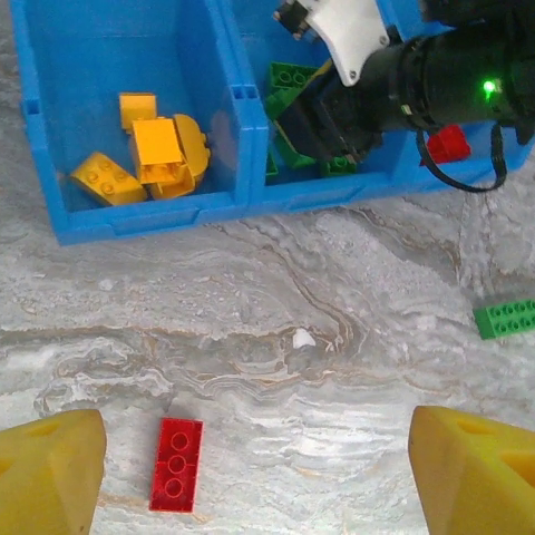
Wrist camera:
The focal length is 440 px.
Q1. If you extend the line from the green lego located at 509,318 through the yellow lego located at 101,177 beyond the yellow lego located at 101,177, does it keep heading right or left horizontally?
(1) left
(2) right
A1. 1

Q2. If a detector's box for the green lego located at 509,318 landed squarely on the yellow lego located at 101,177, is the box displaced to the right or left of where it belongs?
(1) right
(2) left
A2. 2

